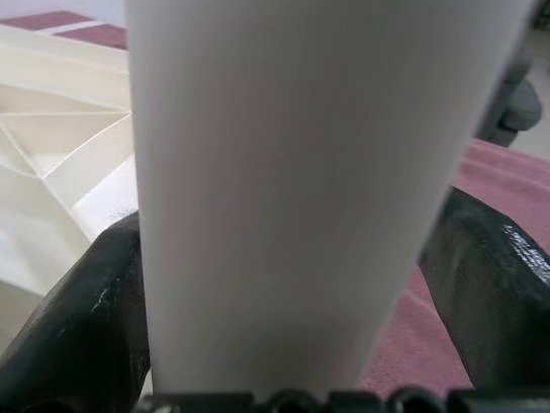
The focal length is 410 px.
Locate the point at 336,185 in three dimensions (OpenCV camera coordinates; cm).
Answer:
(0.8, -0.3, 5.4)

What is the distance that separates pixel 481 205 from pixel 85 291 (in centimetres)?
7.2

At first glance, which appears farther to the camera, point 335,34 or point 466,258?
point 466,258

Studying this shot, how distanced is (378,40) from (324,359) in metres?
0.047

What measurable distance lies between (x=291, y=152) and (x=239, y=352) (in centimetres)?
3.2

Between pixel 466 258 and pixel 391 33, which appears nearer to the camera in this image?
pixel 391 33

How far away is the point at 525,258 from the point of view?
67 mm

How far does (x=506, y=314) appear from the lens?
64mm

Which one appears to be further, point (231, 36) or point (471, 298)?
point (471, 298)

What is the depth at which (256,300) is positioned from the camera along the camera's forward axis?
0.192 feet

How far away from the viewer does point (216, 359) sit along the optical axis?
6.4cm

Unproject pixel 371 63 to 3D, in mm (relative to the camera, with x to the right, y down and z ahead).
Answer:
(11, -17, 47)

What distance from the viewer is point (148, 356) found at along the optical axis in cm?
7.0

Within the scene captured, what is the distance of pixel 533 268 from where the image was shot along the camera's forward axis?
6.5cm

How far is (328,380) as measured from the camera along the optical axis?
6.7 centimetres

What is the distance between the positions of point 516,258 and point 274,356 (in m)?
0.041

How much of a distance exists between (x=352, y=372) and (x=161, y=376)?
0.107 ft

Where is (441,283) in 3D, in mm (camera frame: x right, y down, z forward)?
(31, 14, 79)

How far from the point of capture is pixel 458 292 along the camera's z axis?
73mm

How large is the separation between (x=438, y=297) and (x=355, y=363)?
0.076 ft

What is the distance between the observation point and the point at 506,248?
68 millimetres
